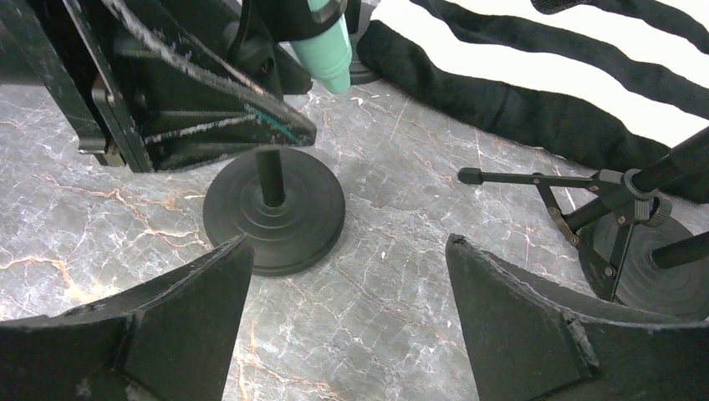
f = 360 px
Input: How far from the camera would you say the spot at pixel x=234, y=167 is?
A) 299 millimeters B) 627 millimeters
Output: A
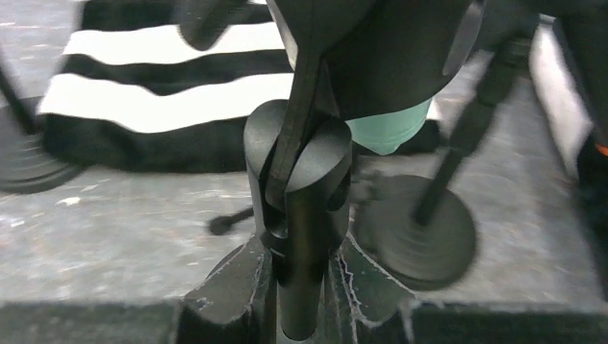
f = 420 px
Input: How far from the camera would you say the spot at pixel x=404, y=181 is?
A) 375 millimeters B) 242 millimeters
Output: A
